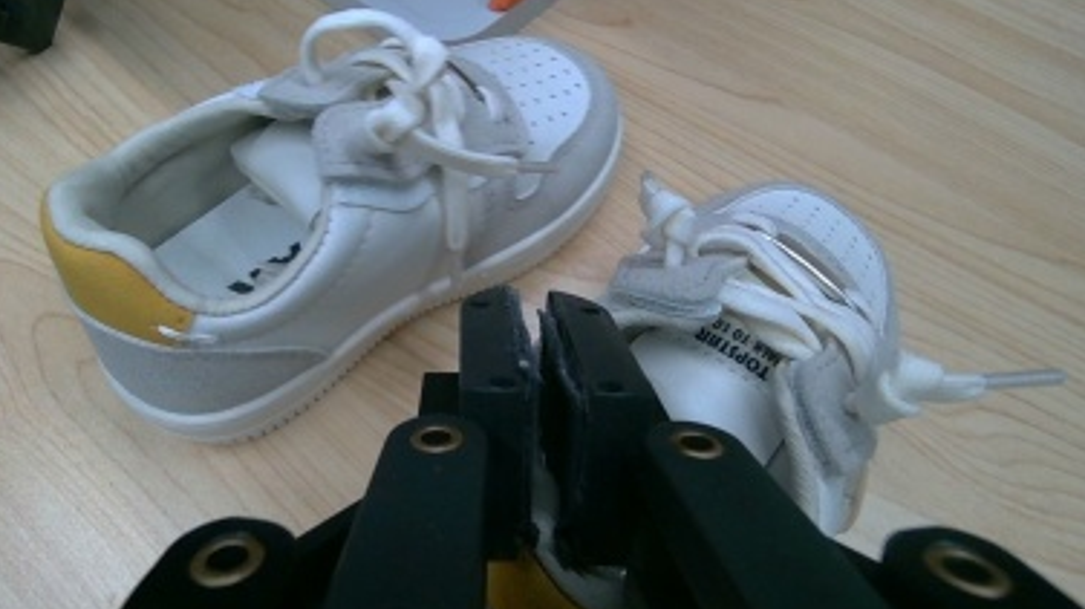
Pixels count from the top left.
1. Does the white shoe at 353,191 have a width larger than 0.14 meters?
no
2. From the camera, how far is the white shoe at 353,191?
roughly 131 millimeters
